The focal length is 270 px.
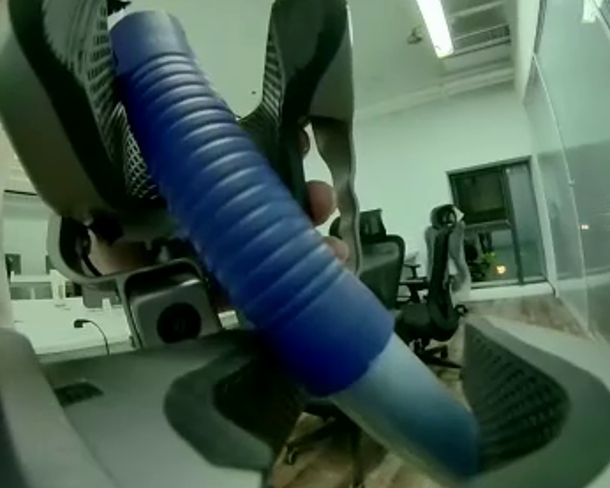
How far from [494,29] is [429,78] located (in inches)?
50.24

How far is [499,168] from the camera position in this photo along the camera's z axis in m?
3.170

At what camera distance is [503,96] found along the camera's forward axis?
272.7 centimetres

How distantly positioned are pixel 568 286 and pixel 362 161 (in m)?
3.613

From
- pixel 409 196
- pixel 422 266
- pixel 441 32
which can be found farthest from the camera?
pixel 409 196

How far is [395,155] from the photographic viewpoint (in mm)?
4002

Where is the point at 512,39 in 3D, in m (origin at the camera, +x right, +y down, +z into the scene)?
(2.339, -2.396, 1.905)

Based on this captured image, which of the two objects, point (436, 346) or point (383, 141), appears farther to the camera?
point (383, 141)

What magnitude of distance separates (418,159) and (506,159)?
1.383 metres

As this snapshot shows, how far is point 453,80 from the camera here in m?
2.928

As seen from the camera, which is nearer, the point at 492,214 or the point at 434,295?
the point at 434,295

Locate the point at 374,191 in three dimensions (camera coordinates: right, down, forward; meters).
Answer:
(1.157, -0.882, 4.347)

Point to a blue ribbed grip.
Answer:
(240, 210)

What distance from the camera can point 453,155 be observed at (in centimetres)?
342.5

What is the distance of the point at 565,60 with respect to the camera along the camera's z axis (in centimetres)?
92.0

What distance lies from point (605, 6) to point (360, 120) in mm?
4075

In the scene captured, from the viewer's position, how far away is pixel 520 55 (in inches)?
70.45

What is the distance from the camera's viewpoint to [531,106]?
2.082 metres
